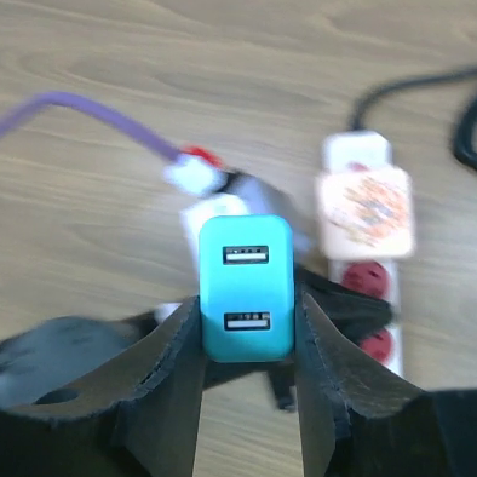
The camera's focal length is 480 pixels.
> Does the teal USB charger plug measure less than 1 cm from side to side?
no
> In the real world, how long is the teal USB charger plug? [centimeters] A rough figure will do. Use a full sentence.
The true length of the teal USB charger plug, not its pixel size, is 4 cm.
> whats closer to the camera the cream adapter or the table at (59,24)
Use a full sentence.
Of the two, the cream adapter and the table, the one nearest the camera is the cream adapter.
